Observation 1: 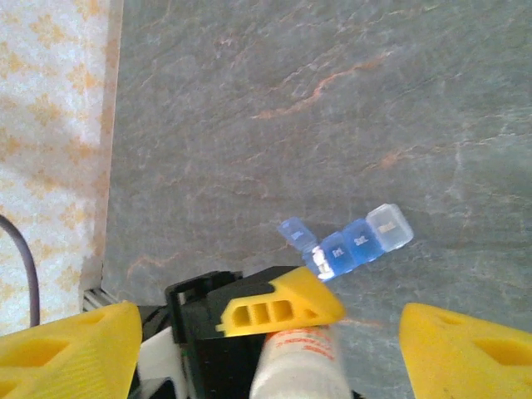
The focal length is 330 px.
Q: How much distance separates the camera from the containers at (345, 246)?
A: The containers at (345, 246) sit 32.6 centimeters from the camera.
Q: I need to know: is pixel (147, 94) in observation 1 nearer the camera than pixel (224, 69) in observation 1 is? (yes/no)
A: no
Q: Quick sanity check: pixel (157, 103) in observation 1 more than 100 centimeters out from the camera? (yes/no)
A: no
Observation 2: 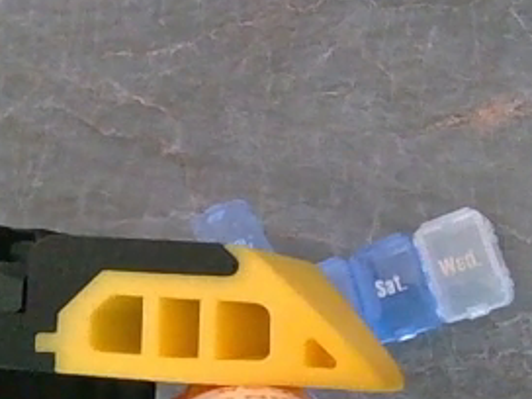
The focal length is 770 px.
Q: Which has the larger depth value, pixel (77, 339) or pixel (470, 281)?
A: Ranking pixel (77, 339) and pixel (470, 281) by depth, the farther comes out as pixel (470, 281).
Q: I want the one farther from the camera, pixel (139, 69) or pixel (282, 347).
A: Between pixel (139, 69) and pixel (282, 347), the object deeper in the scene is pixel (139, 69).
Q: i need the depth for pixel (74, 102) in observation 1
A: The distance between the lens and pixel (74, 102) in observation 1 is 65.2 centimeters.
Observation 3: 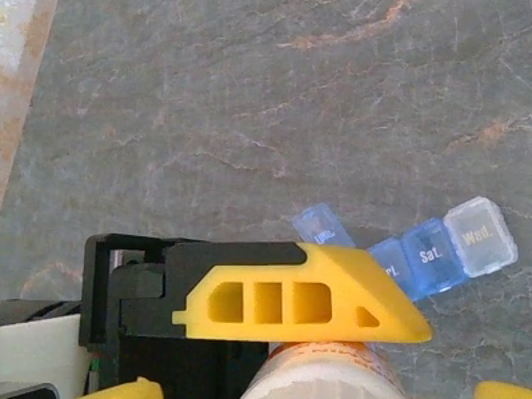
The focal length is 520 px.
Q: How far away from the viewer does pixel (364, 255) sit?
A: Pixel (364, 255) is at a depth of 15.3 centimeters.
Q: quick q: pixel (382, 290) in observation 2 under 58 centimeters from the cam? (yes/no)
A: yes
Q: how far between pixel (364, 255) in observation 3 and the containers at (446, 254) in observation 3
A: The real-world distance between pixel (364, 255) in observation 3 and the containers at (446, 254) in observation 3 is approximately 15.3 centimeters.
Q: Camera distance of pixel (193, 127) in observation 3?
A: Looking through the camera, pixel (193, 127) in observation 3 is about 46.4 centimeters away.
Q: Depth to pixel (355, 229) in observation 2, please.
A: Pixel (355, 229) in observation 2 appears at a camera distance of 33.8 centimeters.
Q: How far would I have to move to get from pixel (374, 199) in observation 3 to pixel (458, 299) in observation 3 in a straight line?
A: The Euclidean distance from pixel (374, 199) in observation 3 to pixel (458, 299) in observation 3 measures 8.5 centimeters.
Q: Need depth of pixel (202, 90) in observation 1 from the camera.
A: The scene depth at pixel (202, 90) in observation 1 is 48.0 centimeters.
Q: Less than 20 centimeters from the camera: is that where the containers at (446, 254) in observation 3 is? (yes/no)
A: no
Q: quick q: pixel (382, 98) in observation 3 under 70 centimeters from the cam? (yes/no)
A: yes
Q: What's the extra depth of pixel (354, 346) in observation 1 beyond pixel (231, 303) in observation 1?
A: Pixel (354, 346) in observation 1 sits deeper in the scene than pixel (231, 303) in observation 1, by 17.5 centimeters.
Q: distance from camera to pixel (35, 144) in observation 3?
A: The z-distance from the camera to pixel (35, 144) in observation 3 is 63.1 centimeters.
